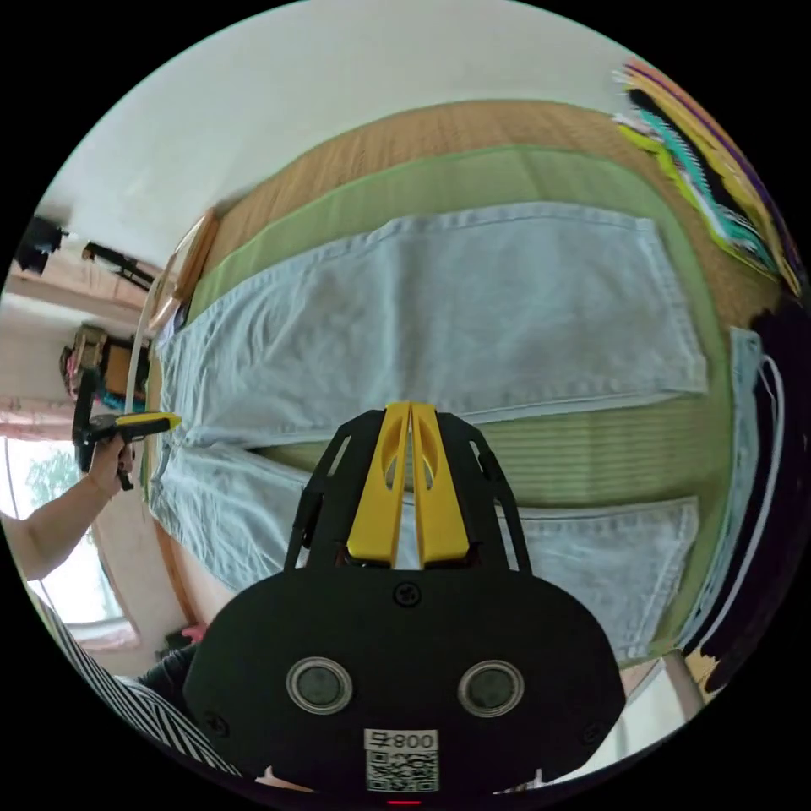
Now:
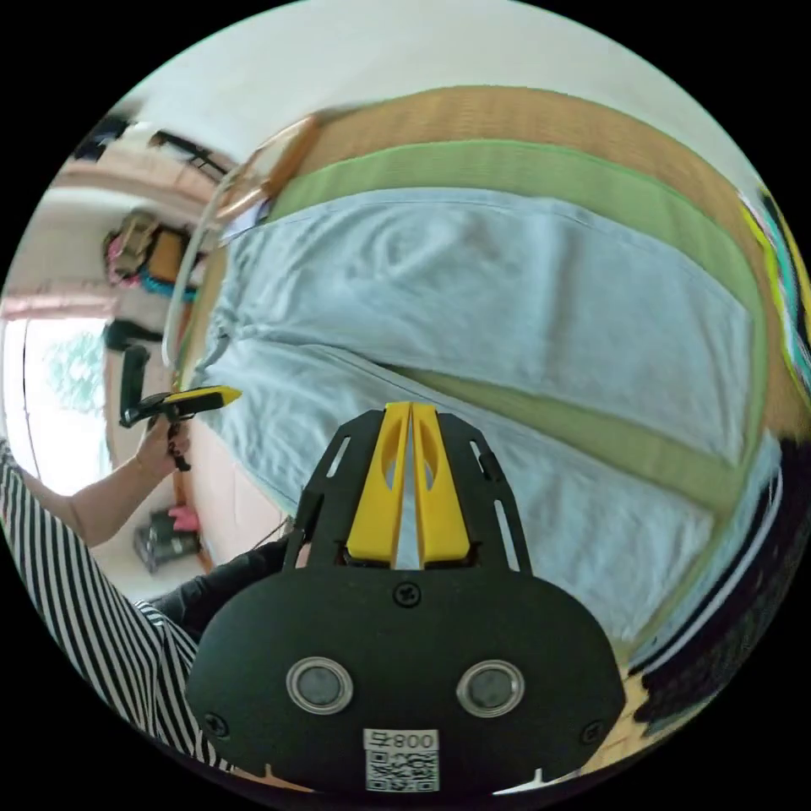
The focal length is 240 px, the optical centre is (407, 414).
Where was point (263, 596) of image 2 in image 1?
on the gripper
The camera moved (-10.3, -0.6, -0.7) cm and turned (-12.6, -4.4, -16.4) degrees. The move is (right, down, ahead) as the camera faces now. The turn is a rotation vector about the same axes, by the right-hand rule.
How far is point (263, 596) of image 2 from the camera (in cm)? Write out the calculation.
Match in image 1: it moves with the camera, so can't triangulate
Depth by eye: about 4.0 cm
